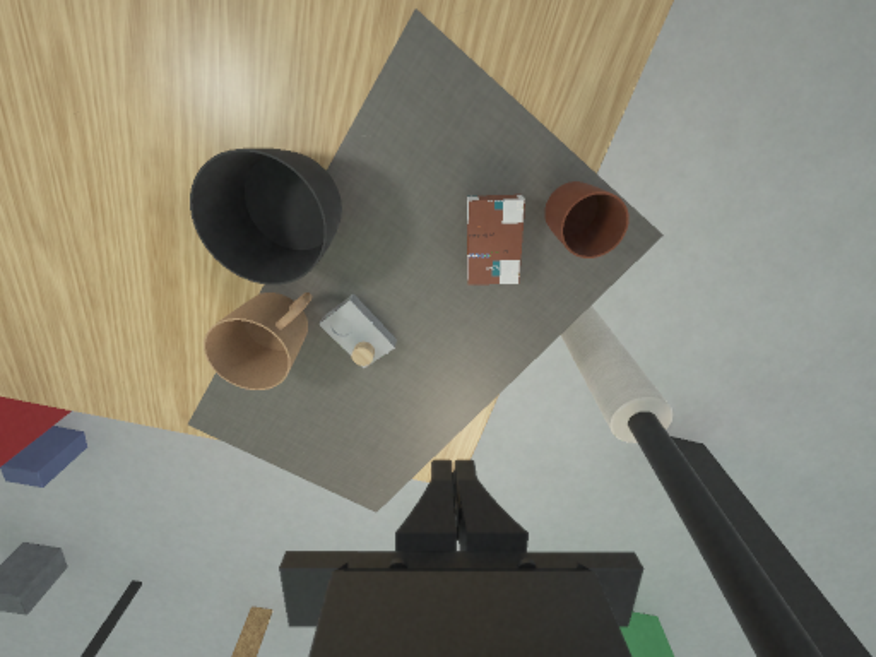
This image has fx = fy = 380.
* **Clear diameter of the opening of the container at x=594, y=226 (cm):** 6.0
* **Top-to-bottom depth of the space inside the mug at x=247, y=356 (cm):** 7.9
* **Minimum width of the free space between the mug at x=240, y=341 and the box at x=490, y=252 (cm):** 18.7
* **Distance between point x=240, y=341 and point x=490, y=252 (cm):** 34.2
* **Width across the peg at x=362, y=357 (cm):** 2.8
